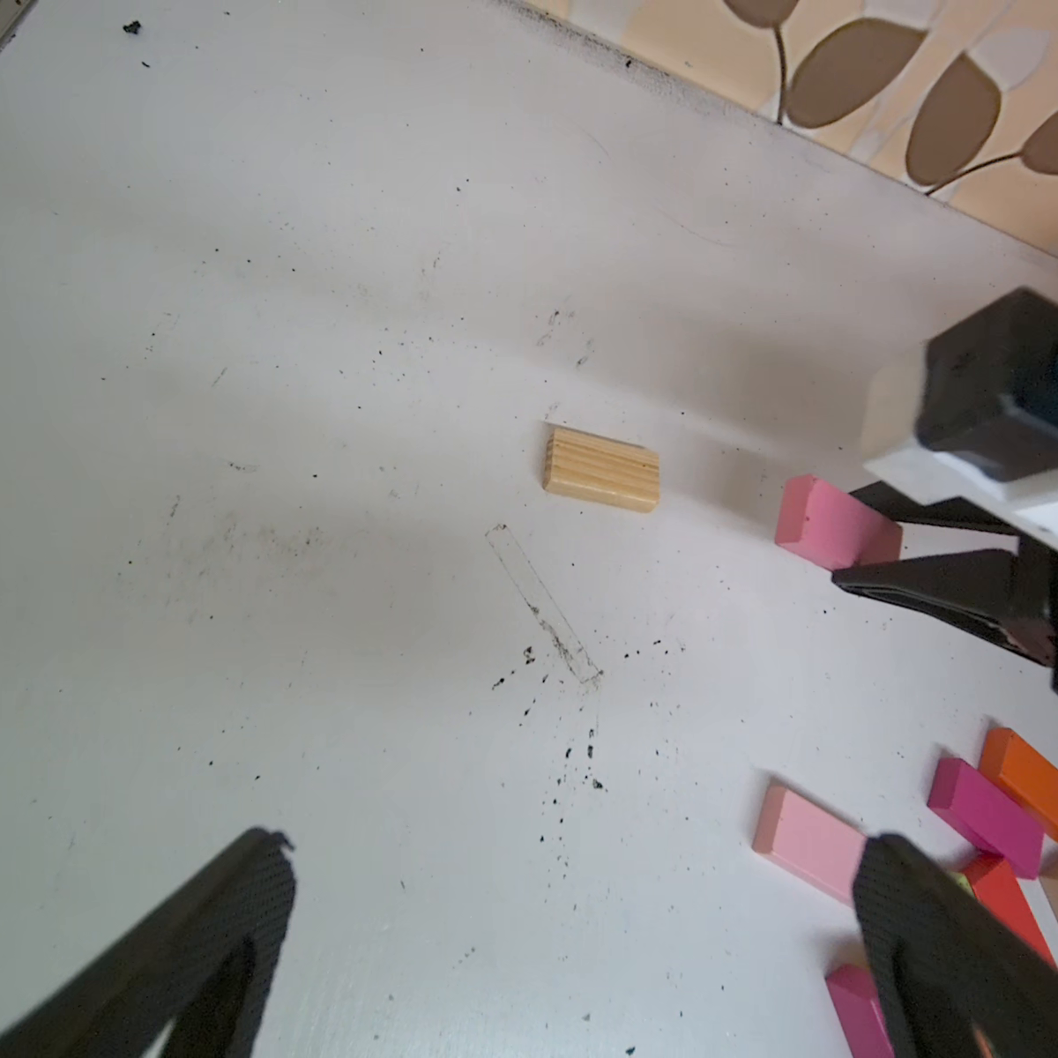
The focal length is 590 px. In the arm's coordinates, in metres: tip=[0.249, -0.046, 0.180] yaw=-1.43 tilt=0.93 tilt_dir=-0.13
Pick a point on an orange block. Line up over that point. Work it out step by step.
Orange block: pixel (1012, 762)
Spot straight below the gripper: (438, 829)
Gap right in the picture ~ 0.308 m
Gap up in the picture ~ 0.026 m
Picture right, in the arm's axes = (cos(yaw), sin(yaw)) = (cos(-1.43), sin(-1.43)) = (0.140, -0.990)
Picture up, in the arm's axes = (-sin(yaw), cos(yaw)) = (0.990, 0.140)
Move = gap right * picture right + gap up * picture up = 0.308 * (0.140, -0.990) + 0.026 * (0.990, 0.140) = (0.069, -0.301) m
New position = tip + move = (0.249, -0.046) + (0.069, -0.301) = (0.318, -0.347) m
Length of the move = sqrt(0.069**2 + (-0.301)**2) = 0.309 m
Lined up before moving (within 0.02 m)? 0.309 >= 0.02, so no
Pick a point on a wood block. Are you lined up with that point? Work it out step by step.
Wood block: pixel (594, 468)
Spot straight below the gripper: (438, 829)
Gap right in the picture ~ 0.063 m
Gap up in the picture ~ 0.157 m
Picture right, in the arm's axes = (cos(yaw), sin(yaw)) = (cos(-1.43), sin(-1.43)) = (0.140, -0.990)
Picture up, in the arm's axes = (-sin(yaw), cos(yaw)) = (0.990, 0.140)
Move = gap right * picture right + gap up * picture up = 0.063 * (0.140, -0.990) + 0.157 * (0.990, 0.140) = (0.164, -0.040) m
New position = tip + move = (0.249, -0.046) + (0.164, -0.040) = (0.413, -0.086) m
Length of the move = sqrt(0.164**2 + (-0.040)**2) = 0.169 m
Lined up (within 0.02 m)? 0.169 >= 0.02, so no
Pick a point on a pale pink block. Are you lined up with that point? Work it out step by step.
Pale pink block: pixel (806, 839)
Spot straight below the gripper: (438, 829)
Gap right in the picture ~ 0.167 m
Gap up in the picture ~ -0.006 m
Picture right, in the arm's axes = (cos(yaw), sin(yaw)) = (cos(-1.43), sin(-1.43)) = (0.140, -0.990)
Picture up, in the arm's axes = (-sin(yaw), cos(yaw)) = (0.990, 0.140)
Move = gap right * picture right + gap up * picture up = 0.167 * (0.140, -0.990) + (-0.006) * (0.990, 0.140) = (0.017, -0.166) m
New position = tip + move = (0.249, -0.046) + (0.017, -0.166) = (0.266, -0.212) m
Length of the move = sqrt(0.017**2 + (-0.166)**2) = 0.167 m
Lined up (within 0.02 m)? 0.167 >= 0.02, so no
